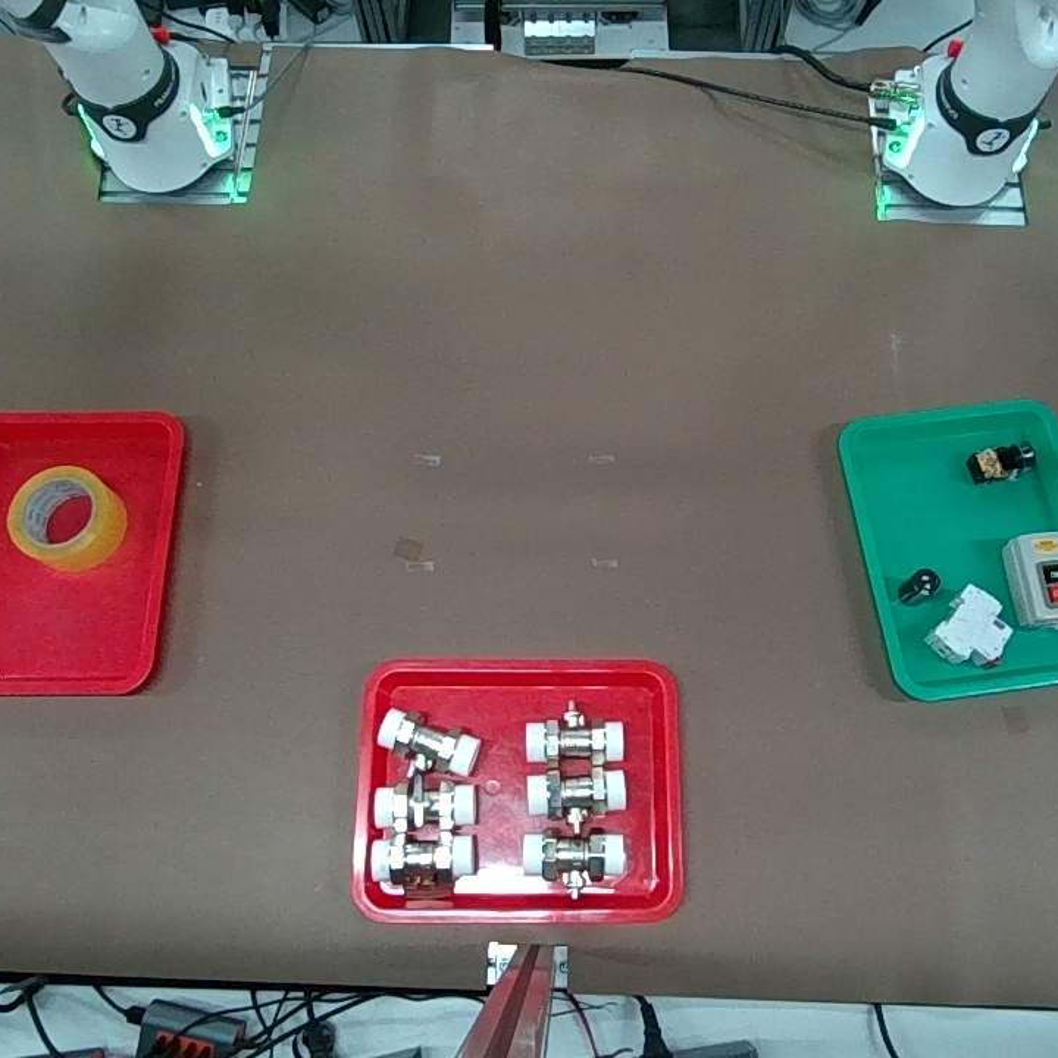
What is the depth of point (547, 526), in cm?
111.8
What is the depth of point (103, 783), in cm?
102.4
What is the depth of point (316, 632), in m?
1.079
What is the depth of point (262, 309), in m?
1.216
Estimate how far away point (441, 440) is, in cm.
115.9
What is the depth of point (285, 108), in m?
1.313
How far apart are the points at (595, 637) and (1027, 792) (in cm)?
48.8
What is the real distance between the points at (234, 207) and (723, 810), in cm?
97.2
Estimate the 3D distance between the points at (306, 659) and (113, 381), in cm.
43.7
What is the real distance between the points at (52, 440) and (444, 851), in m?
0.681
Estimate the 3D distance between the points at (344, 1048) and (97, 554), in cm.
60.0
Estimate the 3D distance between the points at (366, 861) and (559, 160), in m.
0.902
